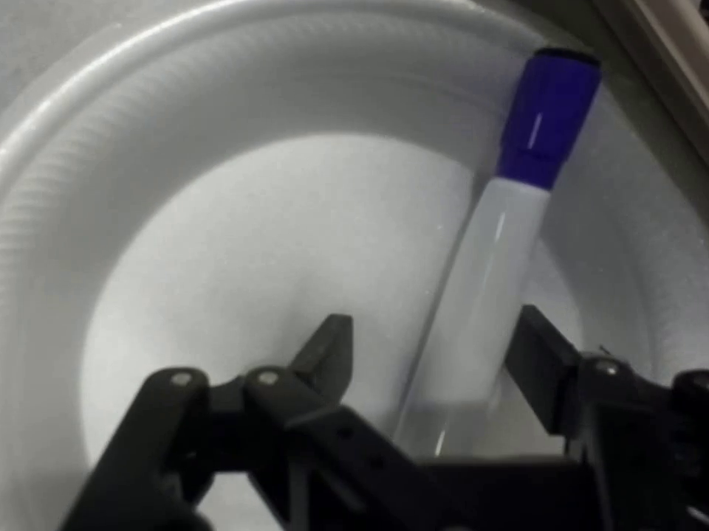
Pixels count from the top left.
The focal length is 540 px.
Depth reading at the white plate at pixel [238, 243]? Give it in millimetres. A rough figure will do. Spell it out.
One hundred fifty-five millimetres
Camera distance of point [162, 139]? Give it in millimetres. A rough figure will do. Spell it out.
One hundred forty-four millimetres
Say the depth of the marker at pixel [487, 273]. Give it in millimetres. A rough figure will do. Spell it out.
One hundred fifty-four millimetres
